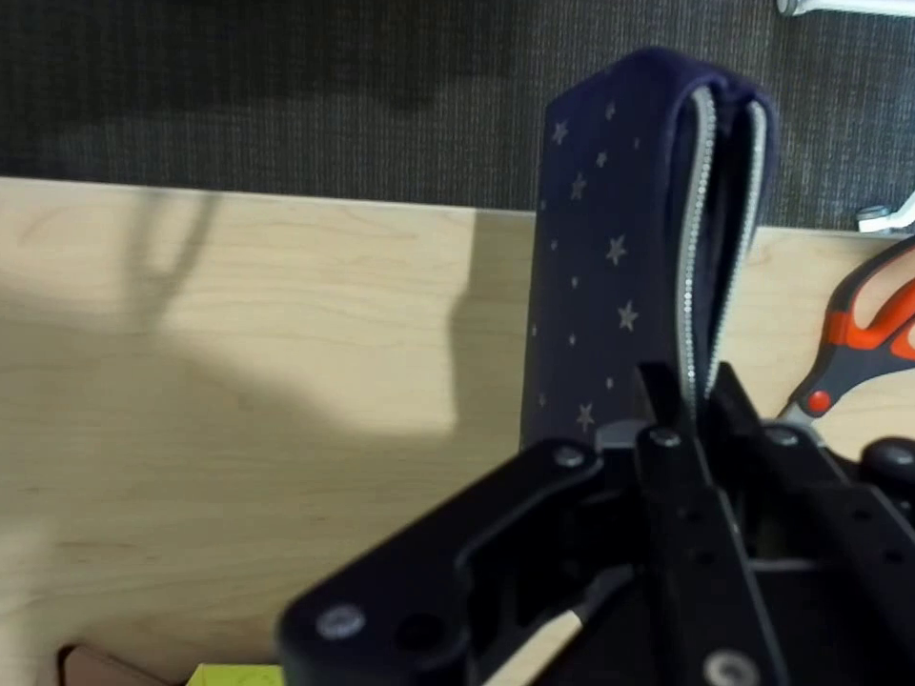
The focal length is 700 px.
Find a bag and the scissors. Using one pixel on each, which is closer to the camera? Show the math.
Bag: pixel (661, 136), depth ~ 16.6 cm
Scissors: pixel (869, 351), depth ~ 37.3 cm
Compare the depths: 16.6 < 37.3
Closer to the camera: bag
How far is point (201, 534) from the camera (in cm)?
36.1
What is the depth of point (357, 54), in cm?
103.9
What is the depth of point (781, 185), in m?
1.14
